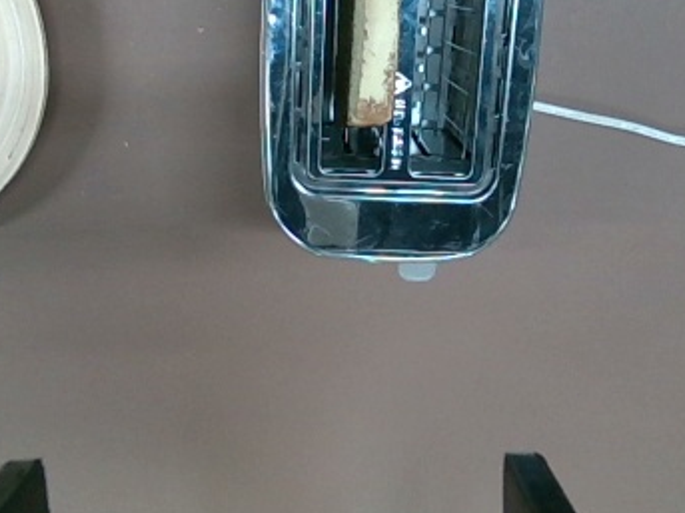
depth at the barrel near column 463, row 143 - barrel not visible
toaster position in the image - column 404, row 36
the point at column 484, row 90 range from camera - 17.4 inches
